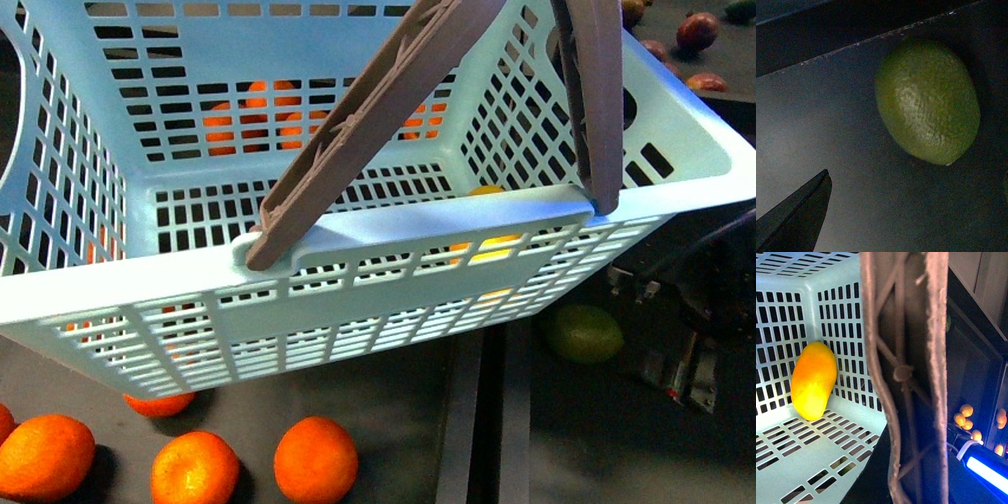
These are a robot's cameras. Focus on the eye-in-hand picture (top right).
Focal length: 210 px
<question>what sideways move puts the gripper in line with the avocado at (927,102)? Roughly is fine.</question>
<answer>1 centimetre right.</answer>
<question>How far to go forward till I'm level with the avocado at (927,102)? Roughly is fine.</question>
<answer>3 centimetres.</answer>
